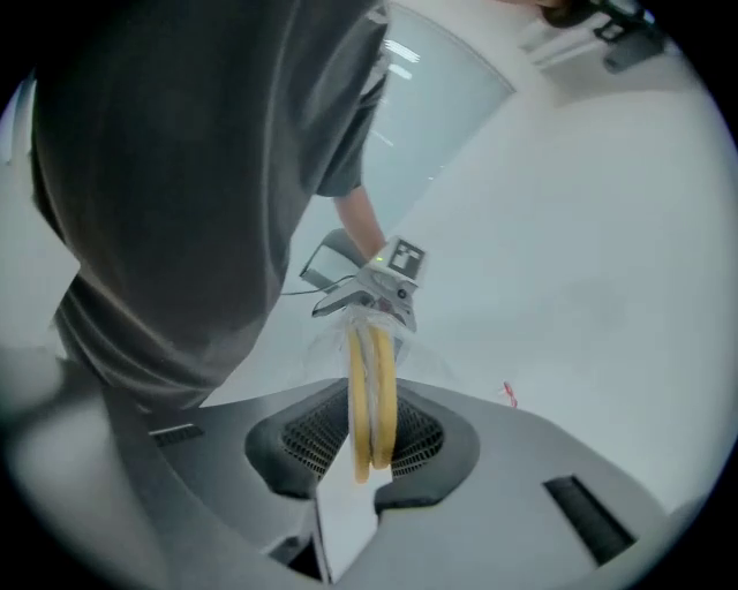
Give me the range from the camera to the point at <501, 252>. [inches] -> 20.4
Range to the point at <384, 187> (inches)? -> 43.5
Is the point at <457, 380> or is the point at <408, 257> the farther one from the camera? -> point at <457, 380>
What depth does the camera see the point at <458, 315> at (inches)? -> 23.5
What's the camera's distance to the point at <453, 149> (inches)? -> 34.8
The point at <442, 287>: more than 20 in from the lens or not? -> Yes
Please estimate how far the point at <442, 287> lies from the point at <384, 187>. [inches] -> 32.9
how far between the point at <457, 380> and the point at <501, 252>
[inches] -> 18.1
